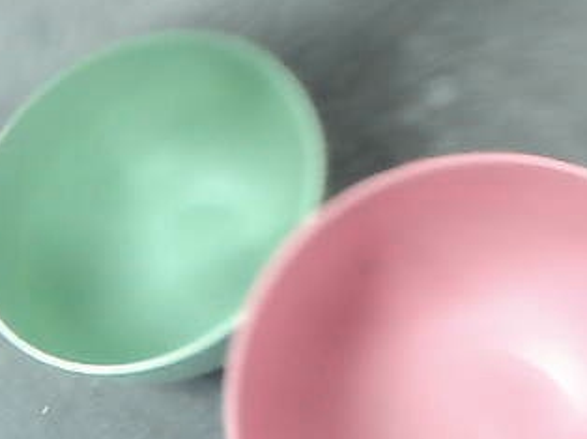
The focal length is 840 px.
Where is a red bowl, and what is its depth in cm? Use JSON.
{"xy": [511, 316], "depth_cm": 31.5}
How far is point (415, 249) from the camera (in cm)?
30.5
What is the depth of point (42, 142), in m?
0.37
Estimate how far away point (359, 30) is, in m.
0.41
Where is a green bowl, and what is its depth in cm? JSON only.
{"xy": [133, 202], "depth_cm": 40.5}
